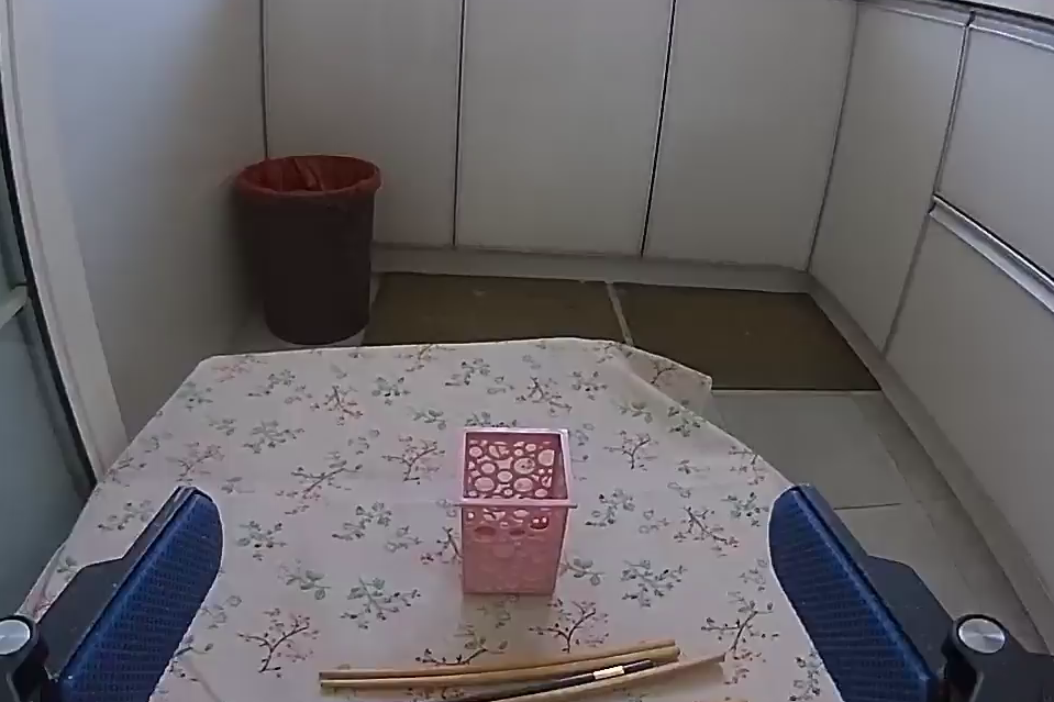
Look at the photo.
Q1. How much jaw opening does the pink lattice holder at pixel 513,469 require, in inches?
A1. 2.7 inches

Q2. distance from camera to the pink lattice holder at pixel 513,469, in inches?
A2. 19.0 inches

